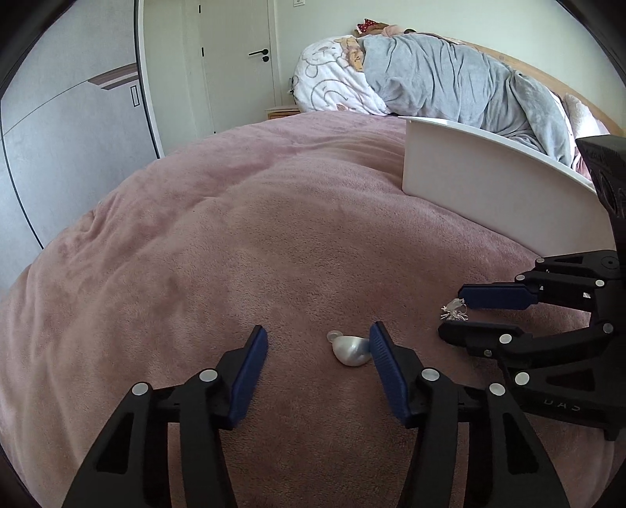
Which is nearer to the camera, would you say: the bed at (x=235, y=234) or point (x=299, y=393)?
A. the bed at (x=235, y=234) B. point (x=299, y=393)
B

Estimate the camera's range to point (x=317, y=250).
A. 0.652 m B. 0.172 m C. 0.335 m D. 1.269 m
B

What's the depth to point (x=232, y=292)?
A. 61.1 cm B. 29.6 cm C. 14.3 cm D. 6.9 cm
C

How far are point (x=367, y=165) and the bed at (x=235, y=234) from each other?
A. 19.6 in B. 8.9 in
B

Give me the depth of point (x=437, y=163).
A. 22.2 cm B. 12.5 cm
A

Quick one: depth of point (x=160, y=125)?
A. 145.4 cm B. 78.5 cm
A

